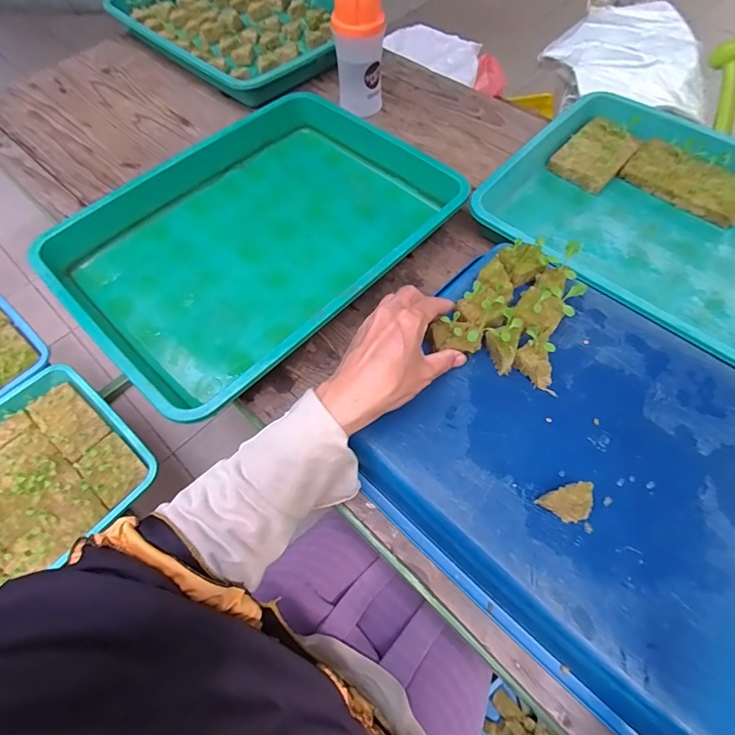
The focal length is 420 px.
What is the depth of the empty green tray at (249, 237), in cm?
48.0
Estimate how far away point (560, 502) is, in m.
0.293
